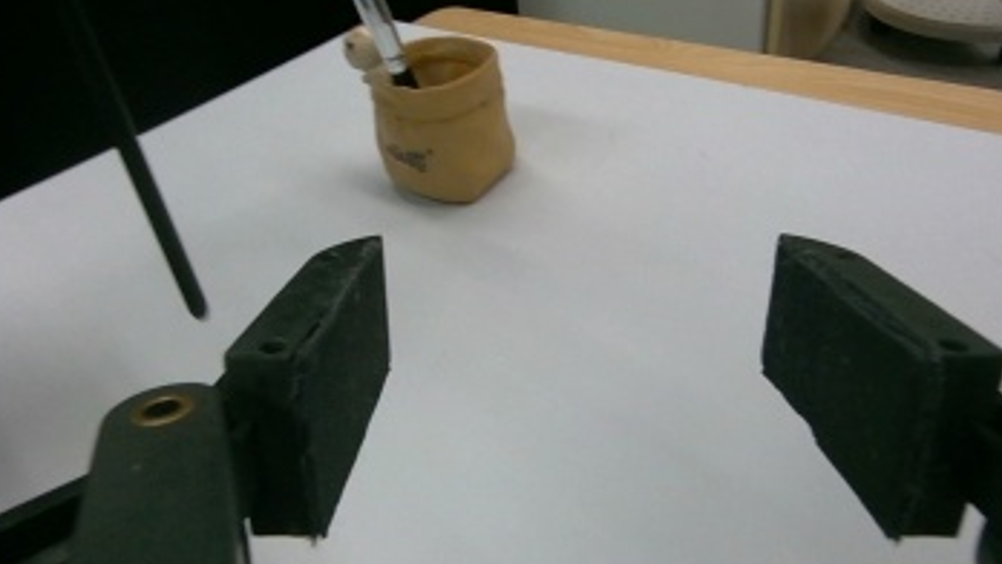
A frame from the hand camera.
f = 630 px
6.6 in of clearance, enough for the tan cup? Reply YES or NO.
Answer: YES
